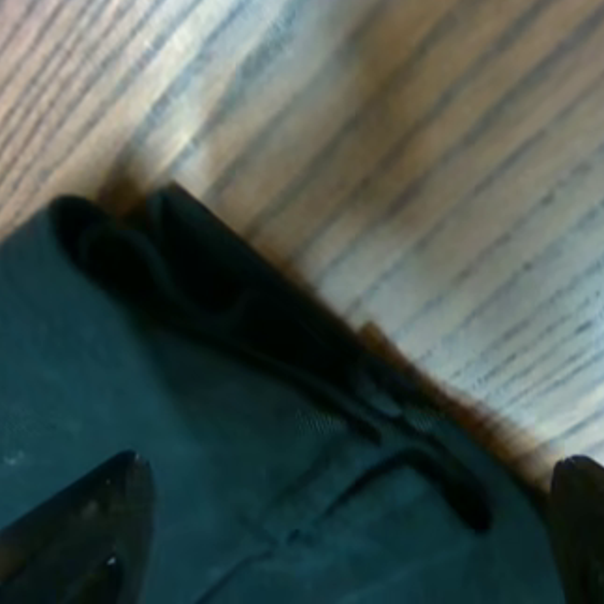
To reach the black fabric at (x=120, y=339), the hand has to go left.
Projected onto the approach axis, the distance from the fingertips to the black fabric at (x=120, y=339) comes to 52mm.
